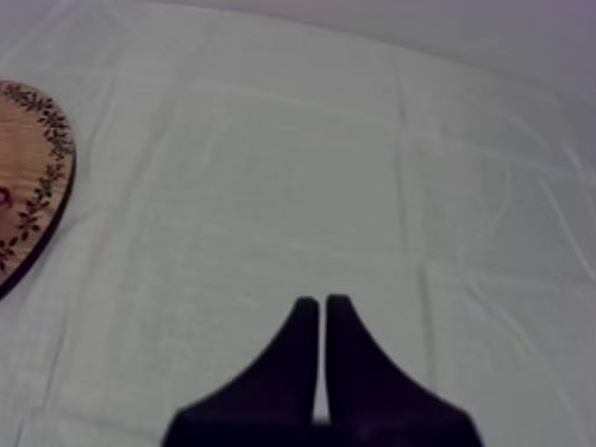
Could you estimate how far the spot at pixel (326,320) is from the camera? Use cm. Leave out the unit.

10.3

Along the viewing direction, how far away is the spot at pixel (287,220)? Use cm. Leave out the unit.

36.0

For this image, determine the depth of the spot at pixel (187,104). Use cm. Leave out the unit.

44.1

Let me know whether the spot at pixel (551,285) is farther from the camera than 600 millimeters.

No.

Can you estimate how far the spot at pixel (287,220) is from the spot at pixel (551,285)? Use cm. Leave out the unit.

23.5

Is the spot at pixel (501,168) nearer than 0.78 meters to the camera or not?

Yes.

